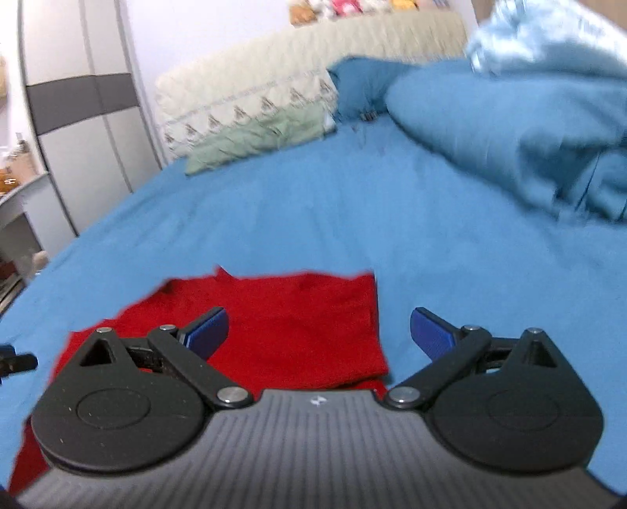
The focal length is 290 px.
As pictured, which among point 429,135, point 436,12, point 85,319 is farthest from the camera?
point 436,12

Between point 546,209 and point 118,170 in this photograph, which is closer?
point 546,209

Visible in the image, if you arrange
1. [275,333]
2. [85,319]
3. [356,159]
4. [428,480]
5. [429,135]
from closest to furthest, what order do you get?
[428,480]
[275,333]
[85,319]
[429,135]
[356,159]

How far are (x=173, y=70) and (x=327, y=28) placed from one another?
33.48 inches

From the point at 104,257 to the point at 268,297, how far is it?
532mm

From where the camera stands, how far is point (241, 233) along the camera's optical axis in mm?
473

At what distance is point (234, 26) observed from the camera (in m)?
1.218

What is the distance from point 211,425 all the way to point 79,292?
611 millimetres

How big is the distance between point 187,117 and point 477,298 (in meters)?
1.554

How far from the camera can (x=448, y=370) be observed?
0.216 feet

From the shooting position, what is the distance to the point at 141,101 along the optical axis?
53.80 inches

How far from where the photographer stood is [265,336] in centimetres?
25.6

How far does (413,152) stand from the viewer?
23.50 inches

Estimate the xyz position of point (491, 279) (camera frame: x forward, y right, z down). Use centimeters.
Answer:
(24.3, 16.5, 3.0)

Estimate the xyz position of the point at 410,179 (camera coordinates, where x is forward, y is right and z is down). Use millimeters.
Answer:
(477, 159, -118)

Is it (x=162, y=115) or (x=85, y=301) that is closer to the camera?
(x=85, y=301)

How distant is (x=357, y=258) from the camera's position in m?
0.334

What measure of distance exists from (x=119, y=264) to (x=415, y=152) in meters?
0.675

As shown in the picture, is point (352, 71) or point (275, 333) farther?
point (352, 71)

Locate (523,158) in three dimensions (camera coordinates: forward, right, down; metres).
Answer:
(0.290, 0.259, -0.113)

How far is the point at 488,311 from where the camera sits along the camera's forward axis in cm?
21.7

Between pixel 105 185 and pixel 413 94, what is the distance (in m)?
1.455

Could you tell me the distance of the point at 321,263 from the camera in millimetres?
345
